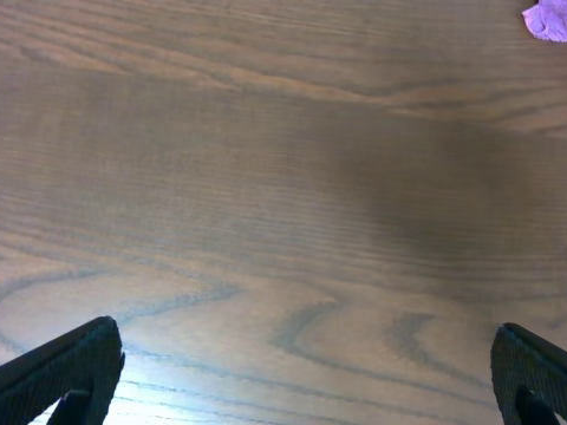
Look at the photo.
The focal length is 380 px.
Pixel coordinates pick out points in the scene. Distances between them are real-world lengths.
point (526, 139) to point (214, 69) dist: 300 mm.
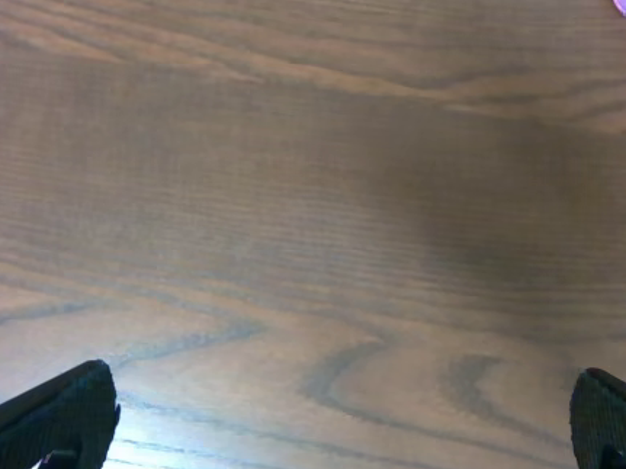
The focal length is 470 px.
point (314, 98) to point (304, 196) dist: 78 mm.
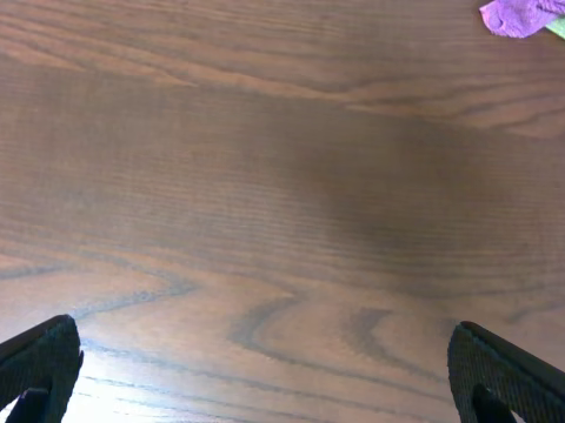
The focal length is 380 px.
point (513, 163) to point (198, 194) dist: 291 mm.
